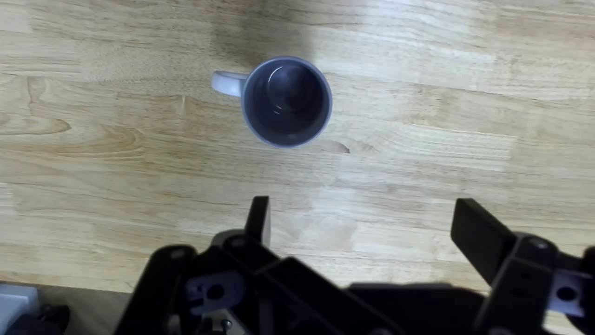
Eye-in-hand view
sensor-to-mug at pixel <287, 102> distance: 0.437 m
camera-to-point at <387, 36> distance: 0.413 m
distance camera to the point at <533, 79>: 0.430 m
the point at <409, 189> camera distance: 0.484 m
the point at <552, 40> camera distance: 0.414 m
